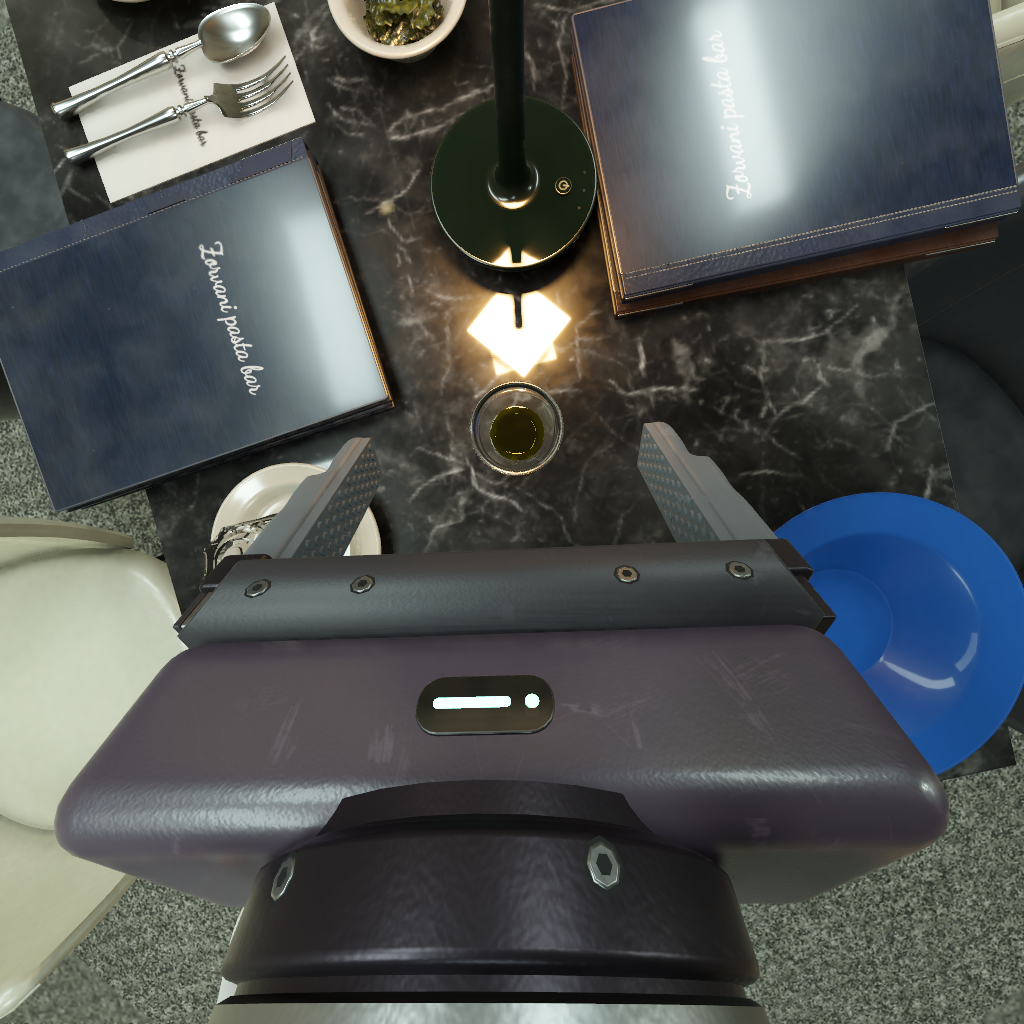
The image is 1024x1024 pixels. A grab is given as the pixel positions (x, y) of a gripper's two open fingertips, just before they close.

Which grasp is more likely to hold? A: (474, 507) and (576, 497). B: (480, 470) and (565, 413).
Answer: B

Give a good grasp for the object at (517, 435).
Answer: [[466, 441], [567, 428]]

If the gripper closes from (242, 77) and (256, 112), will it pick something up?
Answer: No

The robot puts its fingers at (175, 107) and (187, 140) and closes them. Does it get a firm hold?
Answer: Yes

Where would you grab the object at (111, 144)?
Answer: [[177, 94], [204, 143]]

